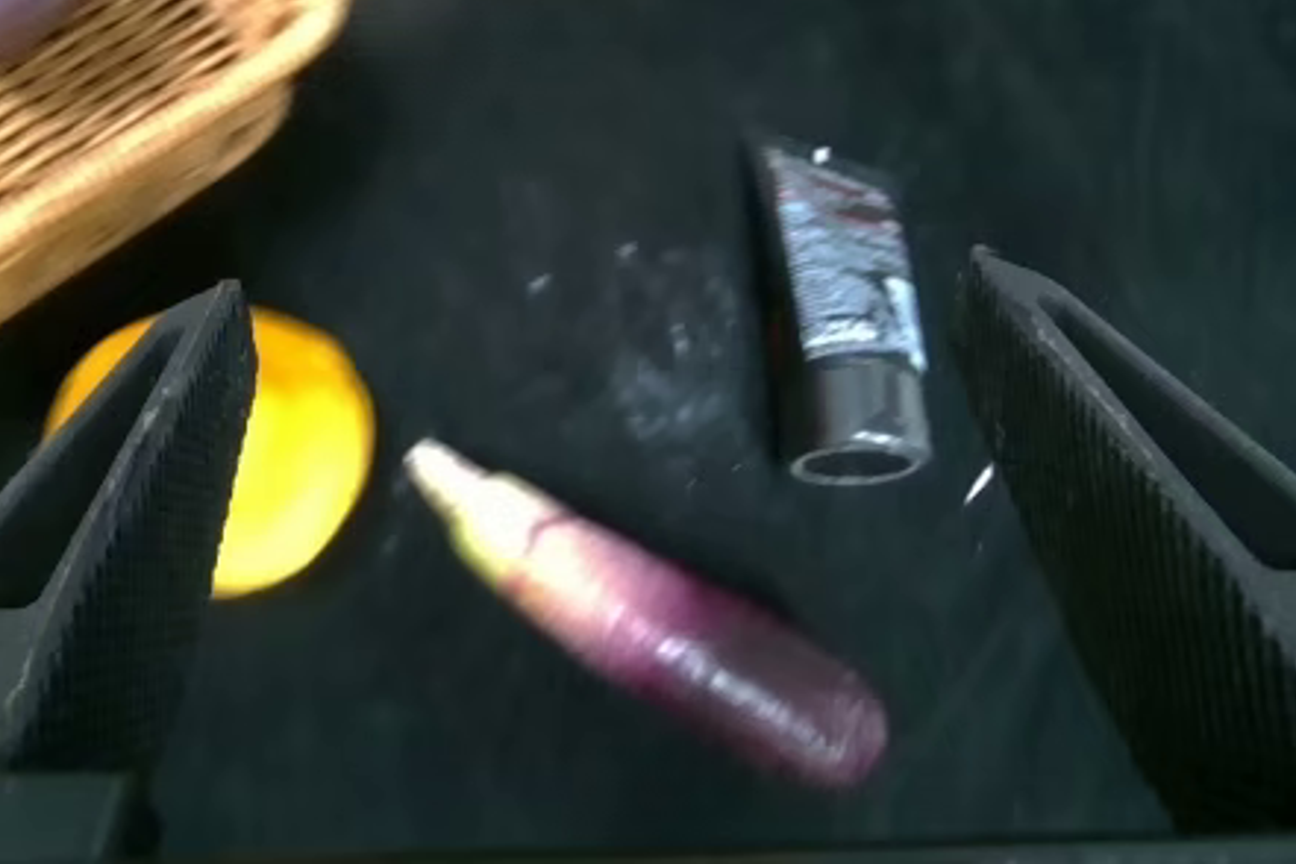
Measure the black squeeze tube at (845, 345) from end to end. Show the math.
True span ≈ 13.0 cm
Edge pixels: (824, 149), (860, 482)
Span in the image = √((860 - 824)² + (482 - 149)²) = 335 px
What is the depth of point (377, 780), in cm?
25.8
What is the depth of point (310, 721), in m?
0.254
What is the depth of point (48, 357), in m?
0.244
